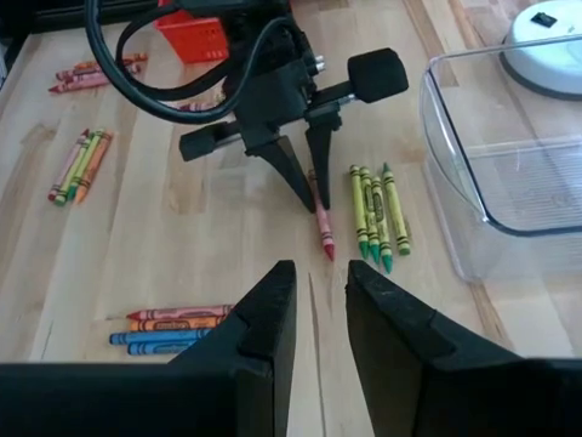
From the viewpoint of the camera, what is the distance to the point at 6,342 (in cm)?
31.1

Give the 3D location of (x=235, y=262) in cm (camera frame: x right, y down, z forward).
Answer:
(-4.6, 3.7, 32.9)

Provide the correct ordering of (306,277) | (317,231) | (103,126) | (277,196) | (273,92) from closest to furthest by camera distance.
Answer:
1. (273,92)
2. (306,277)
3. (317,231)
4. (277,196)
5. (103,126)

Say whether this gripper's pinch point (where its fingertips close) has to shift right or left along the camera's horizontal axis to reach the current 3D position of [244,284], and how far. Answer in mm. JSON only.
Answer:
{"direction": "left", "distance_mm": 48}

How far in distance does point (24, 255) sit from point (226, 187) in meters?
0.190

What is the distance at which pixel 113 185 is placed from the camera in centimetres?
38.7

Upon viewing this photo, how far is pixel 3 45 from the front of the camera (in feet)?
1.686

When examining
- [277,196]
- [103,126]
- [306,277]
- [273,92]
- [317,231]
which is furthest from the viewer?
[103,126]

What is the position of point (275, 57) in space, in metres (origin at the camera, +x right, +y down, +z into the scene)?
(-0.010, -0.110, 0.270)

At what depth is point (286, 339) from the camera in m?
0.073

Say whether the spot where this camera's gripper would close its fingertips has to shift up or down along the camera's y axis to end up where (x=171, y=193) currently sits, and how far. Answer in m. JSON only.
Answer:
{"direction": "up", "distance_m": 0.041}

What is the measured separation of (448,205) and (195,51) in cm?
33.1

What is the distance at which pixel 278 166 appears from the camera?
323 mm

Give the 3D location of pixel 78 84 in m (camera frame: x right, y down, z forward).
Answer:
(-0.257, -0.162, 0.472)

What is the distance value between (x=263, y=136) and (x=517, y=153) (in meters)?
0.235

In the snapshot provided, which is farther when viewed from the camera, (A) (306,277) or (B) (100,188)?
(B) (100,188)

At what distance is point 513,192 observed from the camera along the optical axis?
33.8cm

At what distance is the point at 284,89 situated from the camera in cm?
27.2

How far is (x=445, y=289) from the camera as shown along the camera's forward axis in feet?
0.983

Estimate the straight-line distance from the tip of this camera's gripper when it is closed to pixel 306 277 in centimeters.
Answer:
20.9

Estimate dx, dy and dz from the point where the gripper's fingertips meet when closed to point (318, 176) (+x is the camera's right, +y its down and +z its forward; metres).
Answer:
(0.012, -0.052, 0.219)

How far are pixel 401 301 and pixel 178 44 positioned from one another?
1.481ft

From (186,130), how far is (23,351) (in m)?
0.246

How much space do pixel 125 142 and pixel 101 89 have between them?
104mm

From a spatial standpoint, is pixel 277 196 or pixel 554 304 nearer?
pixel 554 304

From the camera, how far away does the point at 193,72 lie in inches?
18.42

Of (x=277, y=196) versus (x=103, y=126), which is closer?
(x=277, y=196)
